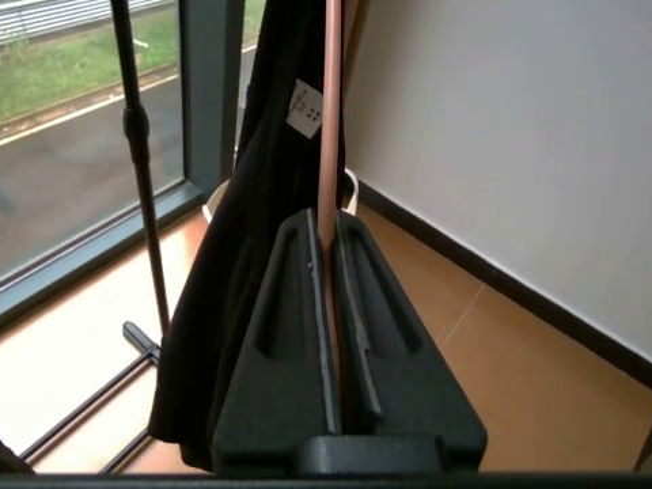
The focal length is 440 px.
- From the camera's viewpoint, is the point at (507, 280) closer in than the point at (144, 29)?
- No.
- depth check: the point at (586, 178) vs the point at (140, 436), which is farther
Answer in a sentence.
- The point at (586, 178) is further.
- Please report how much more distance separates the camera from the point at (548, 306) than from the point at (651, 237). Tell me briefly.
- 0.9 feet farther.
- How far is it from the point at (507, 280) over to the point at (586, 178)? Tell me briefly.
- Best guess: 1.4 feet.
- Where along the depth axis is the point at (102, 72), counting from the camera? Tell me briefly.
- Depth: 3.6 feet.
